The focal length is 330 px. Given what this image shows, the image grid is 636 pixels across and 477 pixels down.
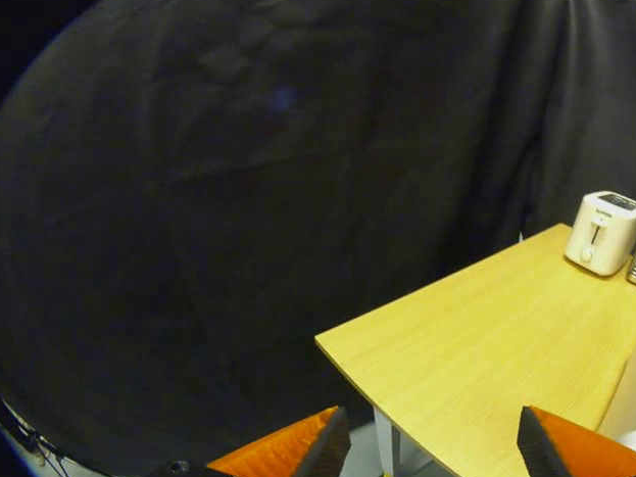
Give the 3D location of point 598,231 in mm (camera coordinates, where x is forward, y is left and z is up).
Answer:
(451, -523, 34)

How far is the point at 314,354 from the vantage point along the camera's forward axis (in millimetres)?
632

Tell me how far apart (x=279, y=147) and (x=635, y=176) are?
2.685 feet

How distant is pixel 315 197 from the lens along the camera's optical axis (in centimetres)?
50.5

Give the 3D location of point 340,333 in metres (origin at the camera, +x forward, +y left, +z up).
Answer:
(0.390, -0.024, -0.133)

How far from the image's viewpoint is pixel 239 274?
50.1cm

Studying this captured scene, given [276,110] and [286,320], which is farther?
[286,320]

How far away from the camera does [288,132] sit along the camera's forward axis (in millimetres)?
445

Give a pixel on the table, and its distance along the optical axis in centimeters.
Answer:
(478, 352), 33.6 centimeters

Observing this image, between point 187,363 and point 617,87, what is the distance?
120.9 cm

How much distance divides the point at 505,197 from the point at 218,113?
0.797m

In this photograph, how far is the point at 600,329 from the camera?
33.4cm

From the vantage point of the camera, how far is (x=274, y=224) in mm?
494

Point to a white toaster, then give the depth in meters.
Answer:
(604, 233), 0.439 meters

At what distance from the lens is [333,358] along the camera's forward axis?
13.86 inches

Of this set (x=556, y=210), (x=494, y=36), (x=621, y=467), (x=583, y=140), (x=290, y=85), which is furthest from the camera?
(x=556, y=210)

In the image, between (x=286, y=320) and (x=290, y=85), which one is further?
(x=286, y=320)

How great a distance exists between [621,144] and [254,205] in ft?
2.815

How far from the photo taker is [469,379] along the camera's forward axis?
0.988 feet
